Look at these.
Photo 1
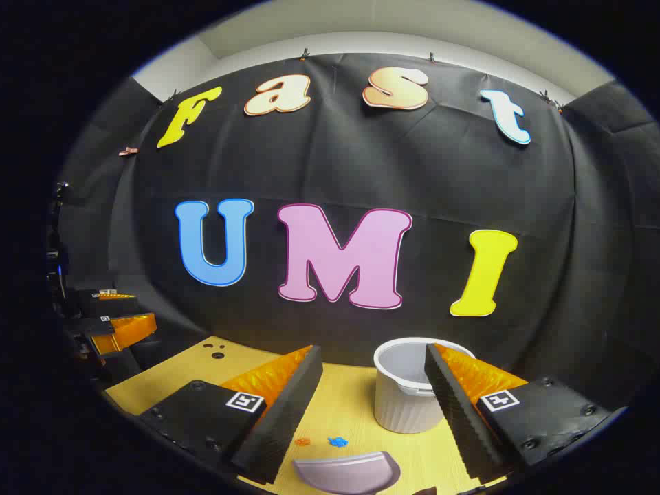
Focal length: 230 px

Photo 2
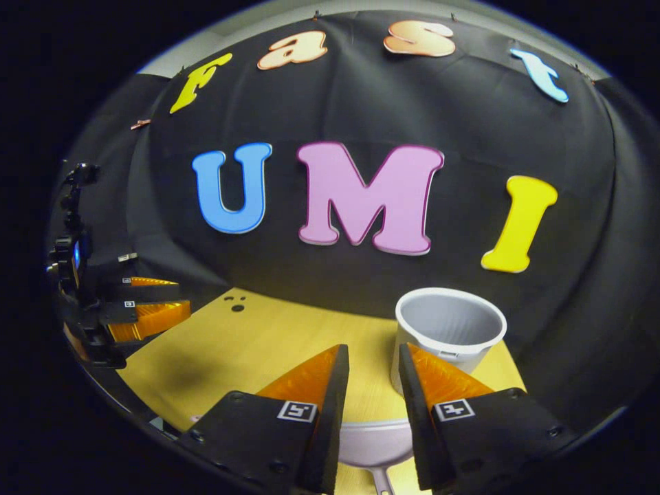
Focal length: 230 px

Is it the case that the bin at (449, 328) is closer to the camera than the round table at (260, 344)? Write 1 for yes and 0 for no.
1
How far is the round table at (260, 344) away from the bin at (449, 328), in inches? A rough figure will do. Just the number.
21
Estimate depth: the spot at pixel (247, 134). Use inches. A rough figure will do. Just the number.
22
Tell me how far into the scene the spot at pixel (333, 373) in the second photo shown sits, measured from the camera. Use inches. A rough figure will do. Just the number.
4
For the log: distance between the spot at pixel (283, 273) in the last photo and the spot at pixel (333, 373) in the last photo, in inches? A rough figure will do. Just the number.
26
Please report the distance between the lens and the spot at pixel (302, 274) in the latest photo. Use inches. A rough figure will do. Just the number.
29
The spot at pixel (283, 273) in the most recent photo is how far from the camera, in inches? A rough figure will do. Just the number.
29
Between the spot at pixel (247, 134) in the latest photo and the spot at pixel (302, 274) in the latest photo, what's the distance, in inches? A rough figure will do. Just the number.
21
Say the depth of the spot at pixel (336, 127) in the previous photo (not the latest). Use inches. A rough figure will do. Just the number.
19
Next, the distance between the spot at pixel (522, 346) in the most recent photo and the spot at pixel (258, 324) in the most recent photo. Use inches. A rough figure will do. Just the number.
41
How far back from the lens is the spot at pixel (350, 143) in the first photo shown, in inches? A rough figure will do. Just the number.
19
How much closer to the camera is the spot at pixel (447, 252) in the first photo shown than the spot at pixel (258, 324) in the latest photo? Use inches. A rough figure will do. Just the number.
8
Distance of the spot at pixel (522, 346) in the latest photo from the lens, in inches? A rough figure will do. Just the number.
22
